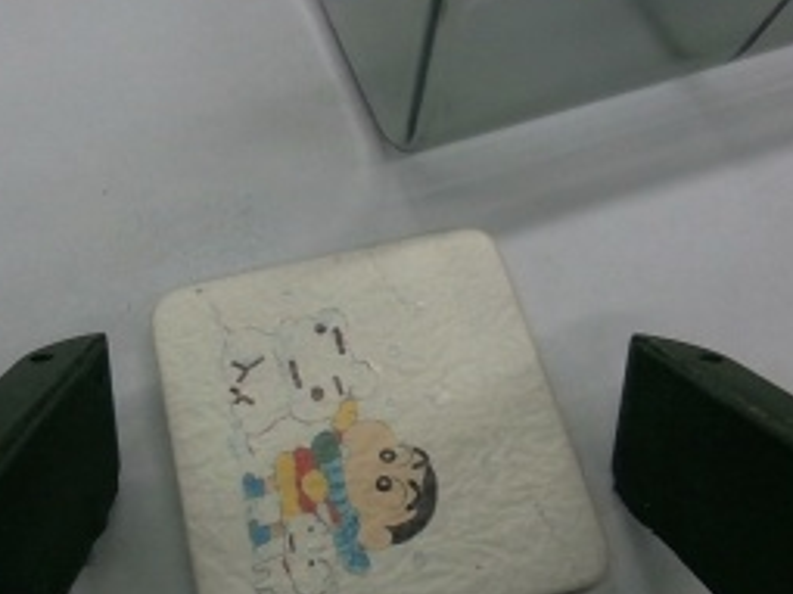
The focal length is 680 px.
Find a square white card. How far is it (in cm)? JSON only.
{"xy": [384, 499], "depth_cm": 9.8}
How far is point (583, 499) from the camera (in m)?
0.100
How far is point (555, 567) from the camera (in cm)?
9.7
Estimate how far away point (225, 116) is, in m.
0.126
